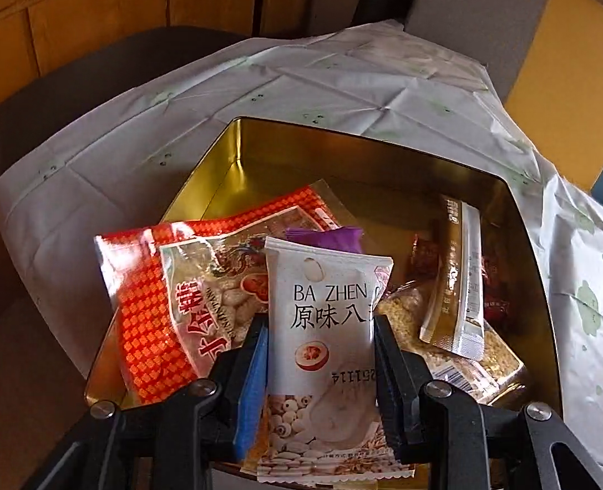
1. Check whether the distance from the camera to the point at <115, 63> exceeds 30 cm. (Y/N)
Y
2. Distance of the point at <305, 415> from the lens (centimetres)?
10.1 cm
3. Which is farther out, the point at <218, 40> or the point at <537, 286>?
the point at <218, 40>
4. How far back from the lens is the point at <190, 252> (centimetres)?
23.1 cm
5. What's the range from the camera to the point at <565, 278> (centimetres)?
28.7 cm
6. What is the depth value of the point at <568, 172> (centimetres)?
78.4 cm
